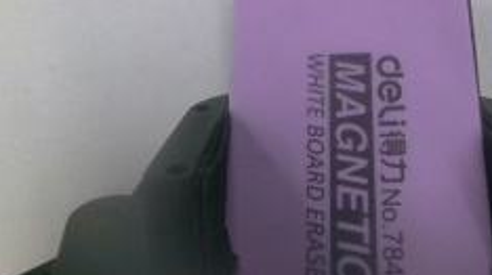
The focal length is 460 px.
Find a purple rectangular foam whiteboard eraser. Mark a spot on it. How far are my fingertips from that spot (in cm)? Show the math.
Where the fingertips would meet: at (344, 127), depth ≈ 11.2 cm
Purple rectangular foam whiteboard eraser: at (356, 215), depth ≈ 7.8 cm
Ahead = object depth − fingertip depth = 7.8 − 11.2 = -3.4 cm
Right of the fingertips ≈ -0.1 cm
Down from the fingertips ≈ 1.3 cm
Total distance = √(ahead² + right² + down²) = √((-3.4)² + (-0.1)² + 1.3²) = 3.6 cm
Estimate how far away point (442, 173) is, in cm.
7.9
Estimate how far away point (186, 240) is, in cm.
7.1
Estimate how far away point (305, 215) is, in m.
0.078
